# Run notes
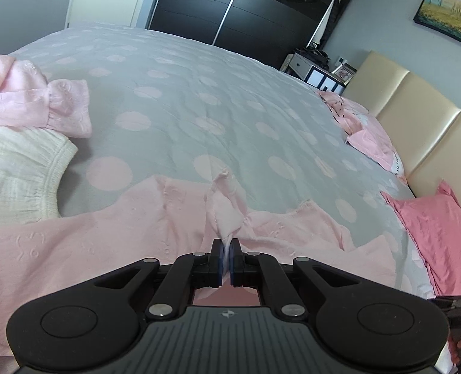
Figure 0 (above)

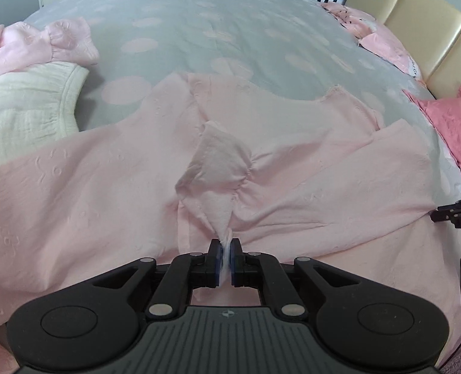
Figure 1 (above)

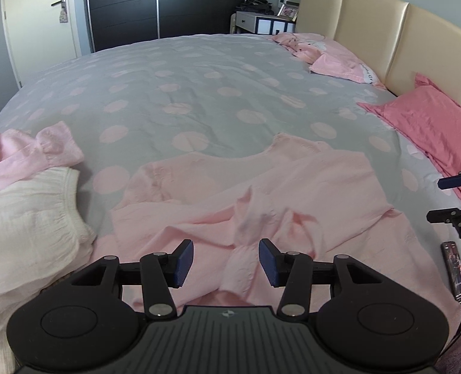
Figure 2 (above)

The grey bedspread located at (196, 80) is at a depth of 68.2 cm.
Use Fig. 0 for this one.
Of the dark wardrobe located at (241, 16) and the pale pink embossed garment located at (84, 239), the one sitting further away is the dark wardrobe.
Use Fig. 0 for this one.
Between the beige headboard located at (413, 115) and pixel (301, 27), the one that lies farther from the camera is pixel (301, 27).
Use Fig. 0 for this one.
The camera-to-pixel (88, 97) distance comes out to 27.0 cm.
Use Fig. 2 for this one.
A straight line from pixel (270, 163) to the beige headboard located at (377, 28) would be 113.7 cm long.
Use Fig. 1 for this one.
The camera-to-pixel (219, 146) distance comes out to 17.5 cm.
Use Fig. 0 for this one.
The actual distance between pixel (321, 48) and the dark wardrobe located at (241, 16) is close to 92.7 cm.
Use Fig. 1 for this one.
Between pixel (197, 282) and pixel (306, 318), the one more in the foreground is pixel (306, 318).
